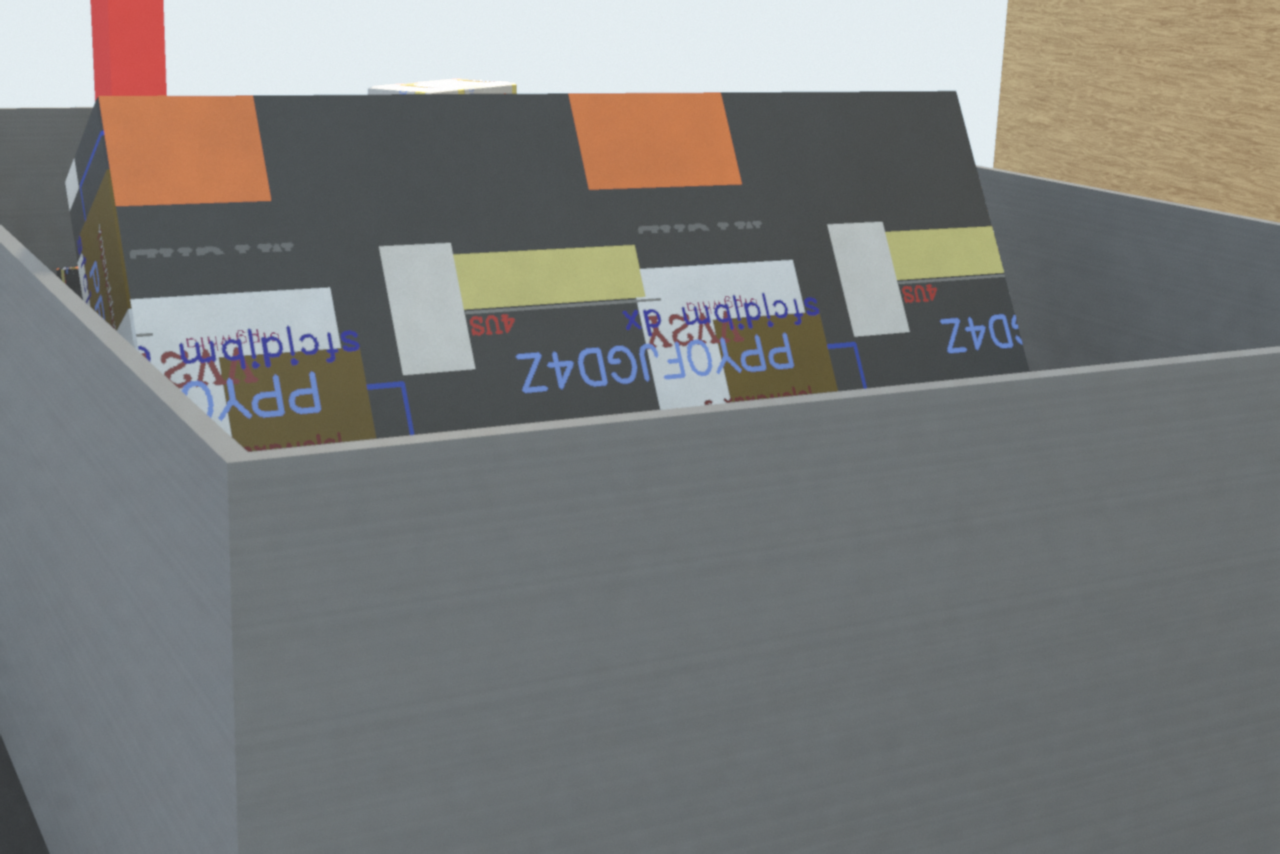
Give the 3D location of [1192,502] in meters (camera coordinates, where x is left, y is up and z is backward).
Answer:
(-0.122, -0.017, -0.387)

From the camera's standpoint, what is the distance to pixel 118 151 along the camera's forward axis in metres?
0.490

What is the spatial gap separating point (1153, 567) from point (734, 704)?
0.355 ft

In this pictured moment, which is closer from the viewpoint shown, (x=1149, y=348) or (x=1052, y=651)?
(x=1052, y=651)

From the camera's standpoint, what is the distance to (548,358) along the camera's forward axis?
0.531 meters

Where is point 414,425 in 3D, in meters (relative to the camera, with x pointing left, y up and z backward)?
(0.065, 0.000, -0.506)

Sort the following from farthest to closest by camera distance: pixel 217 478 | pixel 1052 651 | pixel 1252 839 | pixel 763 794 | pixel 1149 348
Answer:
pixel 1149 348 → pixel 1252 839 → pixel 1052 651 → pixel 763 794 → pixel 217 478

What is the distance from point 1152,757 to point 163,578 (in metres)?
0.225

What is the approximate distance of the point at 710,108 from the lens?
58.2cm

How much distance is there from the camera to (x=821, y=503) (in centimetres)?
33.8

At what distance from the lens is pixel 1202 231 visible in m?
0.615

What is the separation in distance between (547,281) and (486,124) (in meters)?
0.053

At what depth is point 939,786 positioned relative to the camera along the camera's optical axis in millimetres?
372

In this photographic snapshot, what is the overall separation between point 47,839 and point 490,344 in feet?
0.621

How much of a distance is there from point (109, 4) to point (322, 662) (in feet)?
10.427

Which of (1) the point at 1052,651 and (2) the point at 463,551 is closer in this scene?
(2) the point at 463,551

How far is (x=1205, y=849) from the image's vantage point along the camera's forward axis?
1.377 ft

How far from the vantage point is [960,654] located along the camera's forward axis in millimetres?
366

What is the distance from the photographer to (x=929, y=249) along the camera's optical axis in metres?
0.607

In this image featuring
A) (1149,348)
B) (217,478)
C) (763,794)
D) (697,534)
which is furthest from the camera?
(1149,348)

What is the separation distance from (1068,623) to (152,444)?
19.5 cm

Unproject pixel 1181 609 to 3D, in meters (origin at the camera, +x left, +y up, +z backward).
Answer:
(-0.122, -0.041, -0.394)
